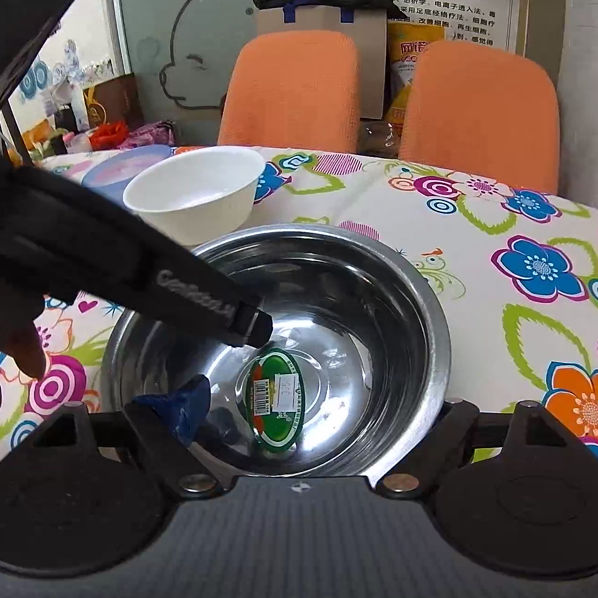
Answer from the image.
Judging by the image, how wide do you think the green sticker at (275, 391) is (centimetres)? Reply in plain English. My estimate is 3 cm.
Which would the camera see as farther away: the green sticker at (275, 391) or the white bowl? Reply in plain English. The white bowl, I'd say.
